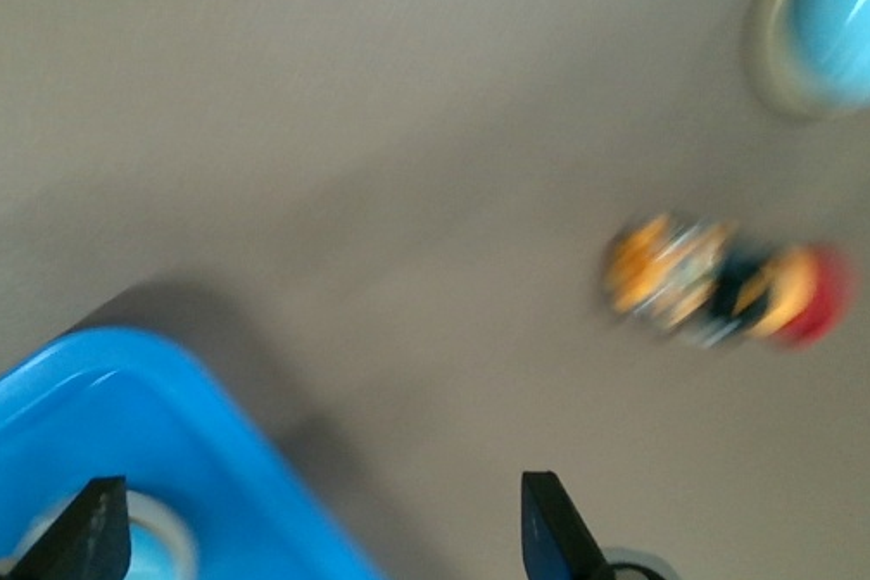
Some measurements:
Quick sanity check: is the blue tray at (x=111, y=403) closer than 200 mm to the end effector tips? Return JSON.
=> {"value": true}
